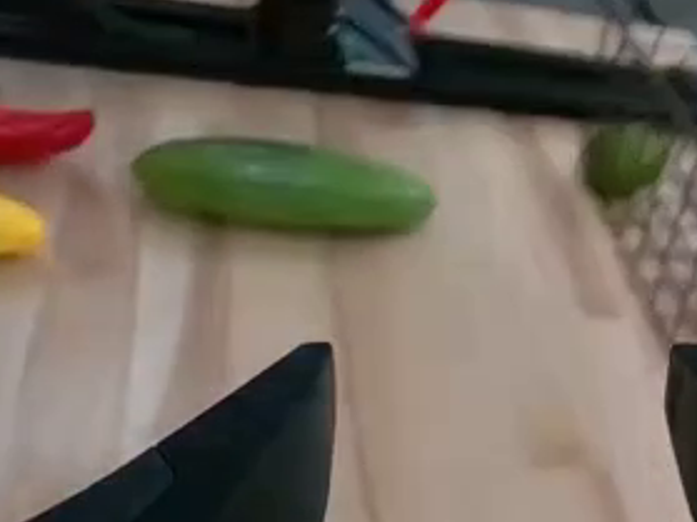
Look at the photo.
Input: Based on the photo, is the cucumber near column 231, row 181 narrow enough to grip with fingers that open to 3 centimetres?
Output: no
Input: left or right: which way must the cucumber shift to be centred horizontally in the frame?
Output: right
